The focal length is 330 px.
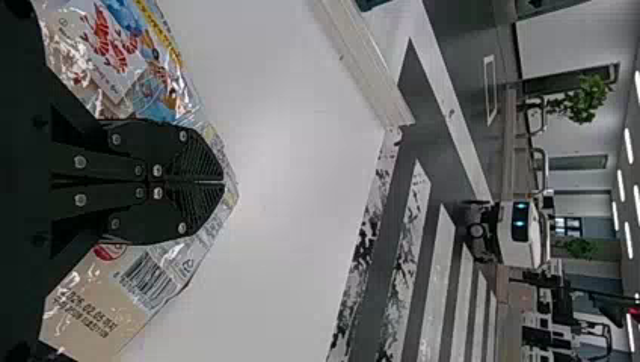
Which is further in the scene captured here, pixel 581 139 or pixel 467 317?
pixel 581 139

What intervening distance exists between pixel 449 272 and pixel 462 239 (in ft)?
2.109

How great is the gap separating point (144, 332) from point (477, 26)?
5852 millimetres

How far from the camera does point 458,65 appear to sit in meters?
3.887

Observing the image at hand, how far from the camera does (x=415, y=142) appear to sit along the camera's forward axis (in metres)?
2.665

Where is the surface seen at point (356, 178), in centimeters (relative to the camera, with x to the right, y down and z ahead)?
(4.2, -0.1, 43.4)

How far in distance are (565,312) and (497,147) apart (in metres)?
4.784

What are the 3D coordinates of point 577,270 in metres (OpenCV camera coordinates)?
(9.146, 3.313, 11.779)

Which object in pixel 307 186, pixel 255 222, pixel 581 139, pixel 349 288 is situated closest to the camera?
pixel 255 222

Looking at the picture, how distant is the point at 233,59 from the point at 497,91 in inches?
277.50

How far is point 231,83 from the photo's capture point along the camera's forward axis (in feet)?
0.904

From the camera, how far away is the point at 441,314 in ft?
9.996

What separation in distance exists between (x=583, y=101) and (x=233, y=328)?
29.068 feet

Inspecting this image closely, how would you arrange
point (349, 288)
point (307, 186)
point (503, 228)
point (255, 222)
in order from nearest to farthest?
point (255, 222) → point (307, 186) → point (349, 288) → point (503, 228)

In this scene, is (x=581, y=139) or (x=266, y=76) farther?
(x=581, y=139)

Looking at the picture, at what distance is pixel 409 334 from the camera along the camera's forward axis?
241.8cm

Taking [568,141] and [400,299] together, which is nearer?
[400,299]

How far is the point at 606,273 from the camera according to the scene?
11.372 metres

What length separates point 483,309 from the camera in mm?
4576

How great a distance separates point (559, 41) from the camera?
810.2cm

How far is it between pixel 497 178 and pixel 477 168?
1648 millimetres

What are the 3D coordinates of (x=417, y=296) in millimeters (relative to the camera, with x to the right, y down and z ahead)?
(727, 923, 2577)

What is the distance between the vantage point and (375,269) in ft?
6.633
